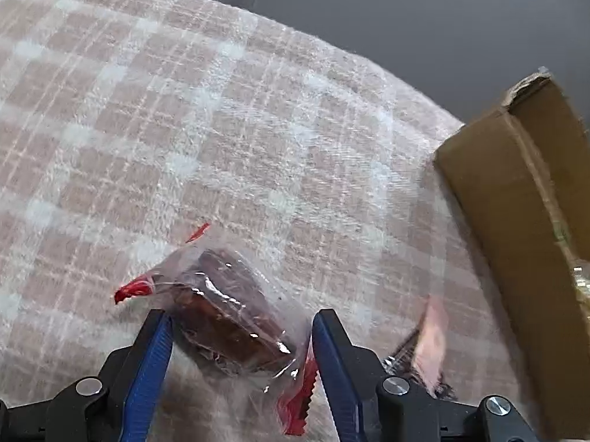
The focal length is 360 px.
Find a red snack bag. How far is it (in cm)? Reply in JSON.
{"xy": [234, 312], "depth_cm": 11.1}
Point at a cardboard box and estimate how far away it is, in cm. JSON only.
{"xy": [521, 171], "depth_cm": 13.9}
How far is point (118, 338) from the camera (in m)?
0.122
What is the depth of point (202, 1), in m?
0.180
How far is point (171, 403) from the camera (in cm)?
11.9
